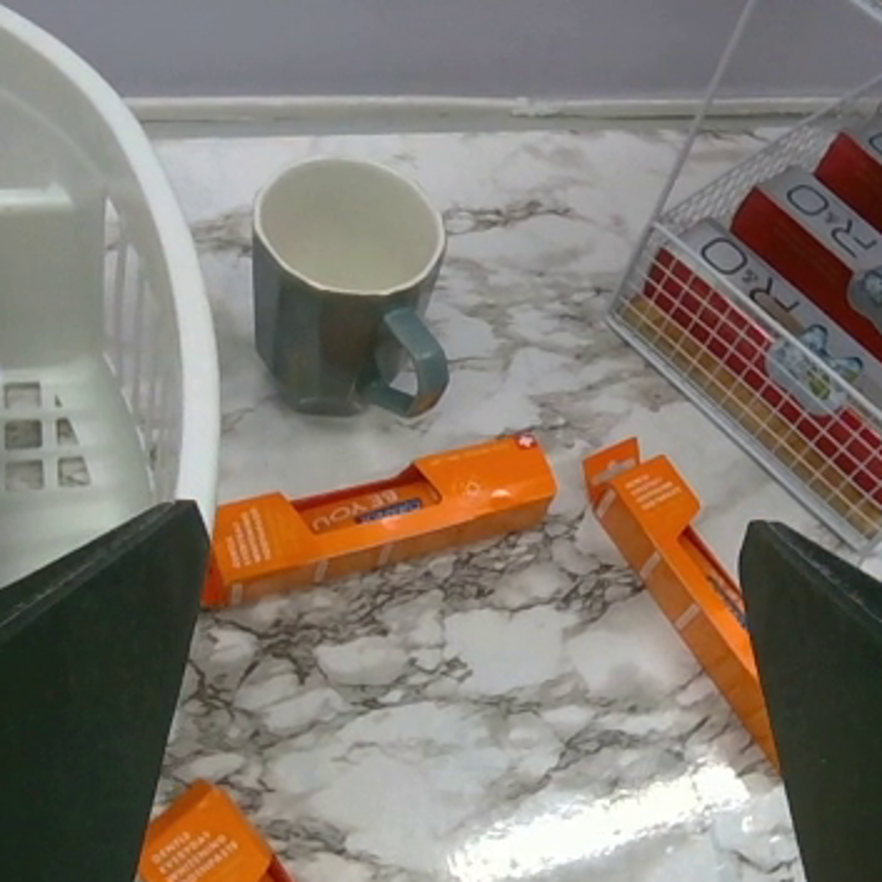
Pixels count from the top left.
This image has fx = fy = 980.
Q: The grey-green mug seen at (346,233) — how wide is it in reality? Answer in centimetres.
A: Something like 7.7 centimetres.
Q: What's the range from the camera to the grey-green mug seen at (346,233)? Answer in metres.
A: Depth: 0.446 metres.
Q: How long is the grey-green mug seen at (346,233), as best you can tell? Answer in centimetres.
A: Somewhere around 12.0 centimetres.
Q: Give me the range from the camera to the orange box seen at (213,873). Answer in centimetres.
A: 34.2 centimetres from the camera.
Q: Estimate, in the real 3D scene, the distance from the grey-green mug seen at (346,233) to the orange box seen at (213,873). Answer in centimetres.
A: Approximately 26.7 centimetres.
